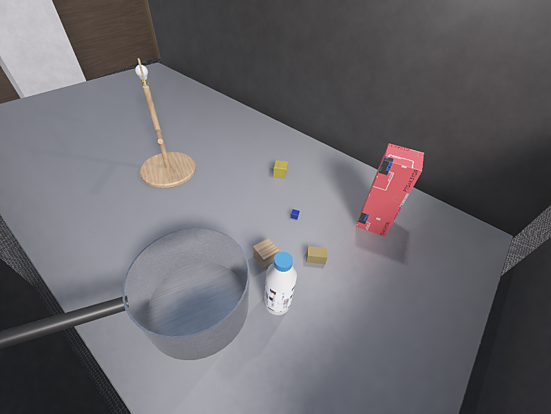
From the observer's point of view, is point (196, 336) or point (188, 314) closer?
point (196, 336)

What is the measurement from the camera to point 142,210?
69.6cm

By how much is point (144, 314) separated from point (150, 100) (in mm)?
471

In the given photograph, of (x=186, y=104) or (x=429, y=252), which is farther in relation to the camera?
(x=186, y=104)

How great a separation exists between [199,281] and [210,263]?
47mm

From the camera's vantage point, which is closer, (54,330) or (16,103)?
(54,330)

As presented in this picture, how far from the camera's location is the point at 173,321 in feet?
1.670

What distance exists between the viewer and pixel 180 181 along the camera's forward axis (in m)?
0.761

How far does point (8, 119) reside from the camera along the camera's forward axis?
942 mm

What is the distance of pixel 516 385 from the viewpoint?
45.8cm

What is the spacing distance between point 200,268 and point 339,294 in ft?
0.976

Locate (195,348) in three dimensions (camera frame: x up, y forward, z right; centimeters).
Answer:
(-22.0, 43.1, -12.4)

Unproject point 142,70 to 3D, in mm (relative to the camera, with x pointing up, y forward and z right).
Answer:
(356, 721, -345)

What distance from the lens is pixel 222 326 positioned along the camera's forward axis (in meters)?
0.414

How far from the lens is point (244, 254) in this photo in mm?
487

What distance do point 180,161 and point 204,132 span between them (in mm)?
187

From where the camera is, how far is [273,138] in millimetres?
959
